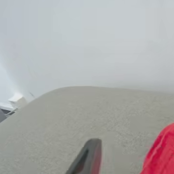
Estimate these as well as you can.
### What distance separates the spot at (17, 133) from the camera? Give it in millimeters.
Close to 528 mm.

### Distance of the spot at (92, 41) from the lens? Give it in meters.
Close to 0.74 m.

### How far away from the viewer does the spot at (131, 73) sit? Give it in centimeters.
Estimated at 69 cm.

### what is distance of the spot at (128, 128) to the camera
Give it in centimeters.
Roughly 36 cm from the viewpoint.

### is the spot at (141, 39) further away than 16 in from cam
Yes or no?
yes

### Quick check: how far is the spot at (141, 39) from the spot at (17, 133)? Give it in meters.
The distance is about 0.36 m.

